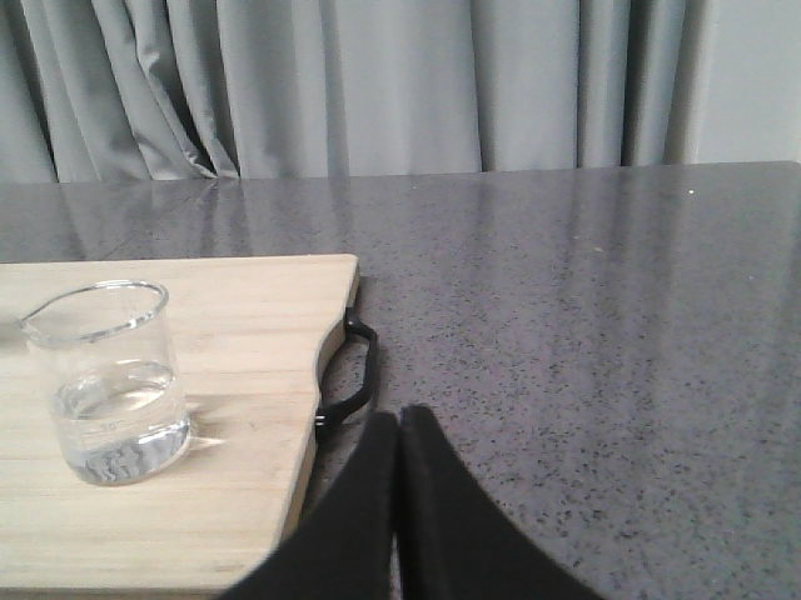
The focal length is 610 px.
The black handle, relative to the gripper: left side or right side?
left

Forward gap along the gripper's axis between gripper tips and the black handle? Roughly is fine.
about 131 millimeters

